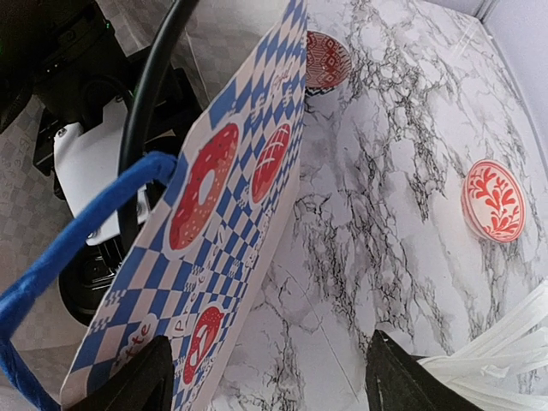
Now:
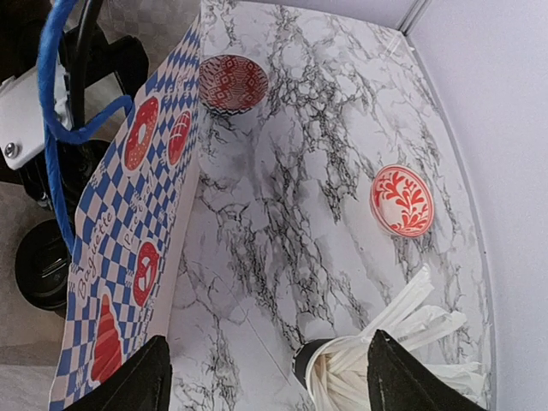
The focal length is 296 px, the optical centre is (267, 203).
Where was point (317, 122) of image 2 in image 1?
[402, 109]
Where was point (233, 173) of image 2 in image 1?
[313, 160]
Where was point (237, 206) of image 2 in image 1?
[317, 198]
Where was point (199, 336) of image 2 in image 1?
[265, 343]
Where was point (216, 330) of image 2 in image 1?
[284, 337]
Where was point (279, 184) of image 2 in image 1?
[364, 175]
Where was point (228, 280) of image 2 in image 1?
[303, 281]
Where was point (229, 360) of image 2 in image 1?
[296, 372]
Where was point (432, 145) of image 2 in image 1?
[518, 141]
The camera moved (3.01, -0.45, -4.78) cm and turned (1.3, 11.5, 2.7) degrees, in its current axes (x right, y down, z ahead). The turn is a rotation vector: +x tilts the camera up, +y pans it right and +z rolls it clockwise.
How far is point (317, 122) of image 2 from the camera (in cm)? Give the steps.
Match in image 1: (402, 109)
Lens distortion: too large to triangulate
Depth ≈ 49.5 cm
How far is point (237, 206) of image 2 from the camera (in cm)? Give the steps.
Match in image 1: (317, 198)
Lens distortion: small
Without the rotation = (317, 198) rotated by (-1.3, -11.5, -2.7) degrees = (257, 204)
Shift in x = 257 - 237 = 20 px
Pixels from centre = 257 - 267 = -10 px
Depth = (focal length × move right - pixels from centre × move ahead) / shift = (296 × 3.01 - (-10) × (-4.78)) / 20 = (890.96 - 47.8) / 20 = 843.16 / 20 = 42.2 cm
